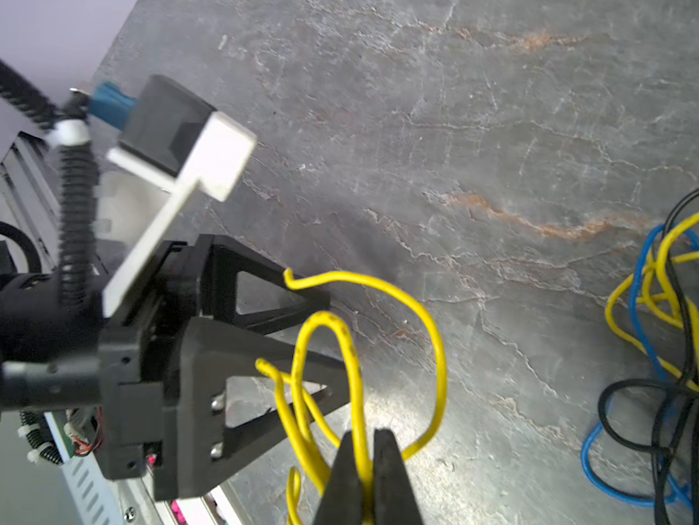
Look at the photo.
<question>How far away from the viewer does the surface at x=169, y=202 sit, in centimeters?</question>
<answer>15.5 cm</answer>
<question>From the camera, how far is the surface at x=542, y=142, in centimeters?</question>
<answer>20.9 cm</answer>
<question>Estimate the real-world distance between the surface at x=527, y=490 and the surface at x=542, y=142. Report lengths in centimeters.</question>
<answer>17.5 cm</answer>
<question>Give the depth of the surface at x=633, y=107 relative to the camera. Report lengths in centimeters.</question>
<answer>19.0 cm</answer>
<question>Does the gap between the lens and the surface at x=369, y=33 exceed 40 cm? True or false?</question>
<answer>false</answer>
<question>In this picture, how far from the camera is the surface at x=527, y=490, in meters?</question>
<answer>0.194 m</answer>
